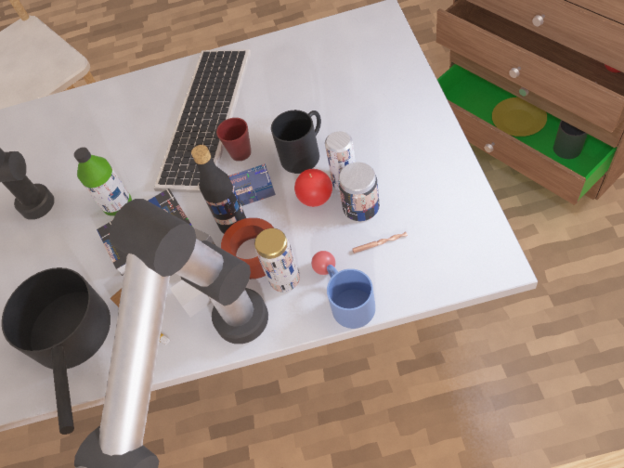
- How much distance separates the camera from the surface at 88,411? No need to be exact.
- 176cm
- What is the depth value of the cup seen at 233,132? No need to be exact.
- 134cm
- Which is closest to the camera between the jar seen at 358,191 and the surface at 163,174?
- the jar seen at 358,191
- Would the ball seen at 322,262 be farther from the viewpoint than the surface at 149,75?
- no
